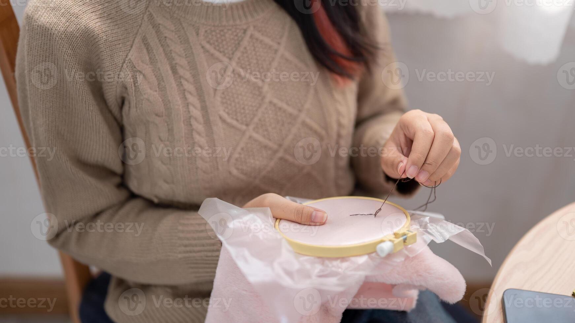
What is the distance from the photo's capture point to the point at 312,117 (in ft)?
2.32

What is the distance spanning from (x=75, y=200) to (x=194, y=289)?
252 mm

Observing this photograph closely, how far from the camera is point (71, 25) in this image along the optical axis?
1.81 feet

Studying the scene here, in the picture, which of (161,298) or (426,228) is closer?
(426,228)

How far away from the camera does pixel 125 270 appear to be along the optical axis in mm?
667

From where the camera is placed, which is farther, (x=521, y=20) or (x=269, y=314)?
(x=521, y=20)

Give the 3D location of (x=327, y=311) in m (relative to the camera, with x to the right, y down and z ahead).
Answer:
(0.05, 0.18, 0.46)

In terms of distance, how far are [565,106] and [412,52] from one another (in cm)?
46

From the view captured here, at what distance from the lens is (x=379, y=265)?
436 millimetres

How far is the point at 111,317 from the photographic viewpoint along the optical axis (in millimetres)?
695

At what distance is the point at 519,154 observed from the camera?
44.4 inches

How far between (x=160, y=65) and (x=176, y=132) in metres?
0.11

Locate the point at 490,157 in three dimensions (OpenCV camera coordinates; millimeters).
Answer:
(605, -13, 1139)

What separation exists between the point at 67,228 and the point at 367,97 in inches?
24.9

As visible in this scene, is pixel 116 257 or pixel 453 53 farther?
pixel 453 53

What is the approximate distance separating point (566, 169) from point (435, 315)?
79 cm

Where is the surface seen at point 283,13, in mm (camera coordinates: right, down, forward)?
(-7, -267, 690)

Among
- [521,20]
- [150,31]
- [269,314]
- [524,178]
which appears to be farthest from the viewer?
[524,178]

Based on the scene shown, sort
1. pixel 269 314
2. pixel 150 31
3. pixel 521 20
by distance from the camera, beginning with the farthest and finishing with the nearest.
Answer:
1. pixel 521 20
2. pixel 150 31
3. pixel 269 314

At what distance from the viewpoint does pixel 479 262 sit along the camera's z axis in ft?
4.26

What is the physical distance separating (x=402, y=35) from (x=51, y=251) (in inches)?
49.8

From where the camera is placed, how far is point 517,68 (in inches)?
40.2

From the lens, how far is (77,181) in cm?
63
